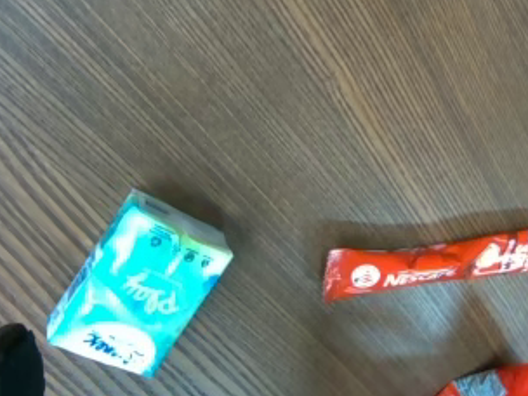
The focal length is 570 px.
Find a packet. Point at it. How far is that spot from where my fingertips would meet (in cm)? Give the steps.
Where the fingertips would meet: at (317, 355), depth ≈ 9.5 cm
Packet: at (160, 256), depth ≈ 24.4 cm
Forward = object depth - fingertip depth = 24.4 - 9.5 = 14.9 cm
Right of the fingertips ≈ -6.9 cm
Down from the fingertips ≈ 1.0 cm
Total distance = sqrt(forward^2 + right^2 + down^2) = sqrt(14.9^2 + (-6.9)^2 + 1.0^2) = 16.5 cm
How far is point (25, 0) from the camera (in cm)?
22.1
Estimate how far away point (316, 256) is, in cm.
30.4
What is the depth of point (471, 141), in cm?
31.5
